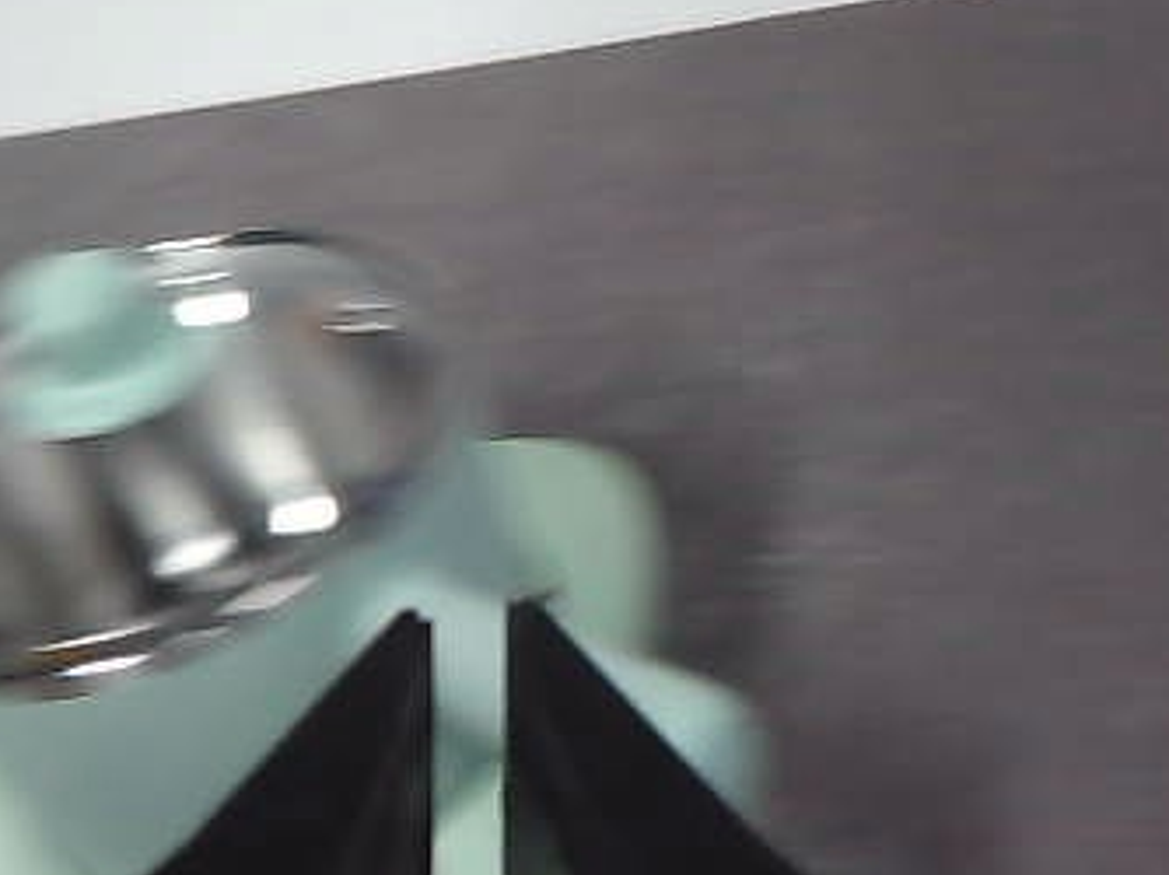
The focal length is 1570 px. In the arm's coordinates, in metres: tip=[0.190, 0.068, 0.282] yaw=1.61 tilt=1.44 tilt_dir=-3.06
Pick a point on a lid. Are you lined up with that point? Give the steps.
Lid: at (152, 463)
Where the gripper would land if it went straight down: below the picture
Offset right in the picture ≈ -0.116 m
Offset up in the picture ≈ 0.216 m
Picture right, in the arm's axes = (cos(yaw), sin(yaw)) = (cos(1.61), sin(1.61)) = (-0.039, 0.999)
Picture up, in the arm's axes = (-sin(yaw), cos(yaw)) = (-0.999, -0.039)
Move = offset right * picture right + offset up * picture up = -0.116 * (-0.039, 0.999) + 0.216 * (-0.999, -0.039) = (-0.211, -0.124) m
Goal = tip + move = (0.190, 0.068) + (-0.211, -0.124) = (-0.021, -0.056) m
Distance to move = sqrt((-0.211)^2 + (-0.124)^2) = 0.245 m
Lined up (within 0.02 m)? 0.245 >= 0.02, so no
